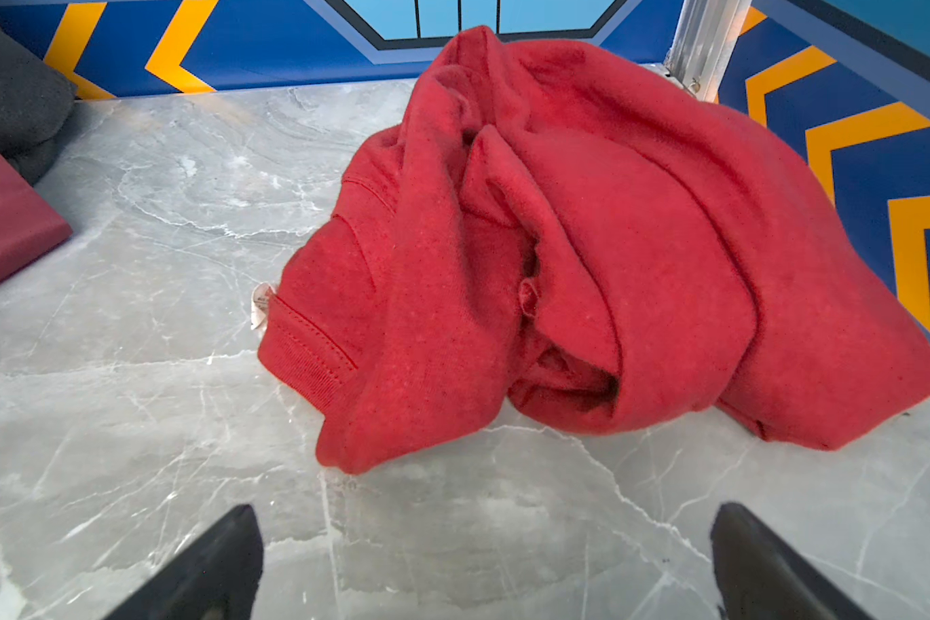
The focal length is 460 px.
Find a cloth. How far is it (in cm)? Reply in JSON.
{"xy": [590, 238], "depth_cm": 15.5}
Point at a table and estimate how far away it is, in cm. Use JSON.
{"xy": [62, 469], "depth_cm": 17.4}
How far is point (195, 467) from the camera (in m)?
0.18
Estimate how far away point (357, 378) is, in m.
0.17
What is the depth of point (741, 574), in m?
0.08
